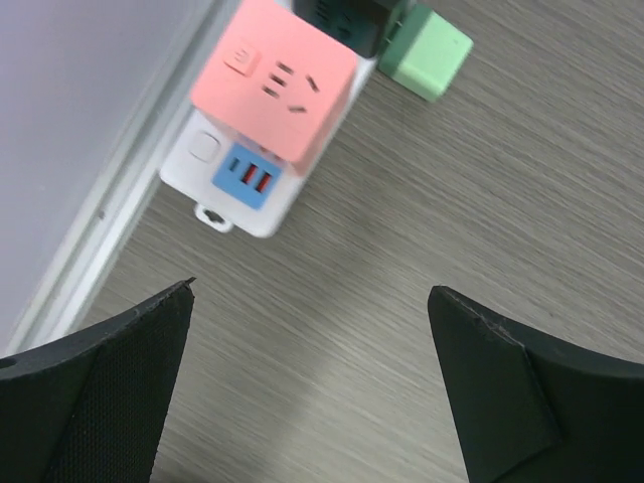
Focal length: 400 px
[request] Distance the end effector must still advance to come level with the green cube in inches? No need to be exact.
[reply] Estimated 6 inches.
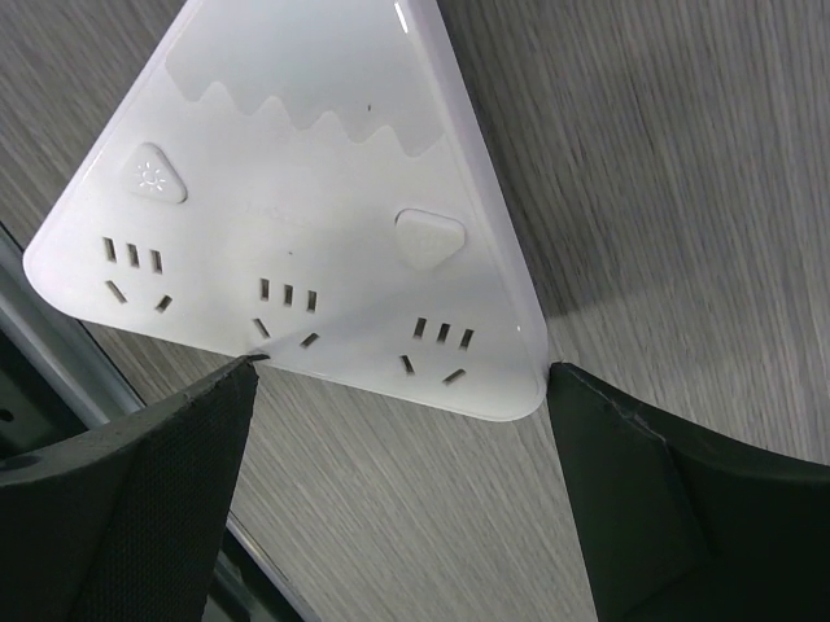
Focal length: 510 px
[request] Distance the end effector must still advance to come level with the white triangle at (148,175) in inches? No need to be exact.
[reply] Estimated 1 inch.
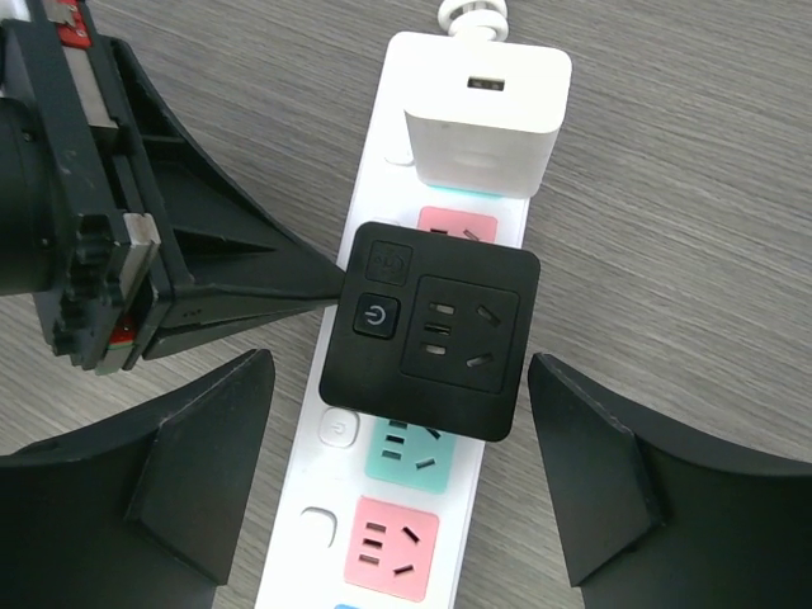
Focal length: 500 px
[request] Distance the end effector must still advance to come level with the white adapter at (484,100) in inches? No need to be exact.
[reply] Estimated 3 inches.
